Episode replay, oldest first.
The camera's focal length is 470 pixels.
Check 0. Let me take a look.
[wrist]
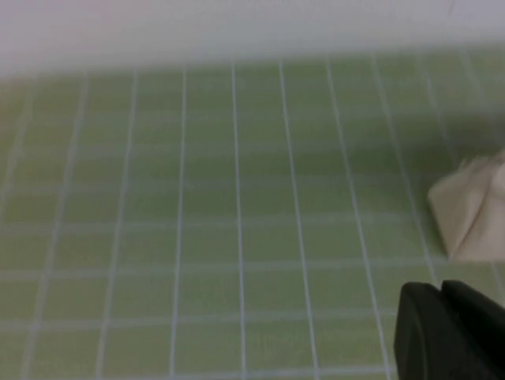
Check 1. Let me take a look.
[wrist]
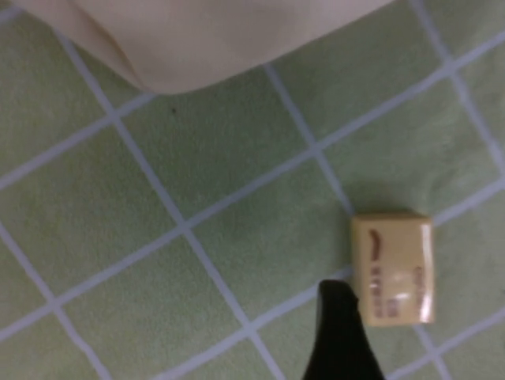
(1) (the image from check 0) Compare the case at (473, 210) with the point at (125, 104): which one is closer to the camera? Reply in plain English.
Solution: The case at (473, 210) sits closer.
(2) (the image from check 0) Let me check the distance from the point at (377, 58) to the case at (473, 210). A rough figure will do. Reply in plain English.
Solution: Somewhere around 234 millimeters.
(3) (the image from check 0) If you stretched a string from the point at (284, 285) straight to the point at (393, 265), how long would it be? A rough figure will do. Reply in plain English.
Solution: I'd say 86 millimeters.
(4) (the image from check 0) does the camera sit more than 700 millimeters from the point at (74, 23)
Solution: no
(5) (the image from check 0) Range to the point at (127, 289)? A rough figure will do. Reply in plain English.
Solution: Maybe 357 millimeters.
